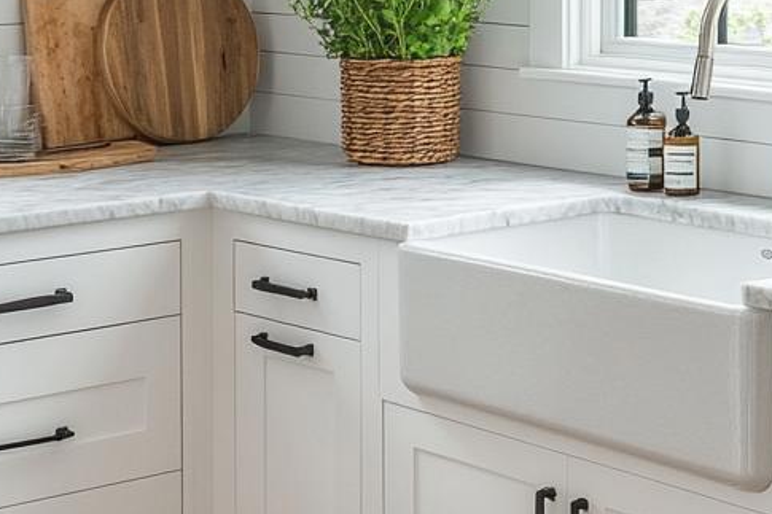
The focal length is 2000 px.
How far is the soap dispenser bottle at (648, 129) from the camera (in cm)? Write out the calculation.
Opposite edges: (647, 80), (642, 192)
Real size: about 20.1 cm
Size in pixels = sqrt((647 - 642)^2 + (192 - 80)^2) = 112 px
Distance from the camera = focal length * real size / size in pixels = 2000 * 20.1 / 112 = 358.9 cm
